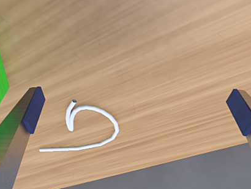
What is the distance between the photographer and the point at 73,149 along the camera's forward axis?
0.28m

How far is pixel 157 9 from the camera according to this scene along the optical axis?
0.15 metres

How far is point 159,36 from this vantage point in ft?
0.54

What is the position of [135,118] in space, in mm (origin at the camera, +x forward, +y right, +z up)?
(242, 11, -27)

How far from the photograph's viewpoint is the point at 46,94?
21.0 centimetres

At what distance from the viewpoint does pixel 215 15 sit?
15.1 cm

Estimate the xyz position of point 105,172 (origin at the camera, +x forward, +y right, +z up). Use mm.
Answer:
(348, -34, -129)

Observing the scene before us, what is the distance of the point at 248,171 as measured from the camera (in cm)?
42.9

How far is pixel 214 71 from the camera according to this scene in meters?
0.19

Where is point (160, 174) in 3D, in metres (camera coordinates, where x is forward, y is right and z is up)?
(0.511, 0.084, -0.191)

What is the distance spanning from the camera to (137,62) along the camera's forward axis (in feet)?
0.60

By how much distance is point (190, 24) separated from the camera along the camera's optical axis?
0.512ft
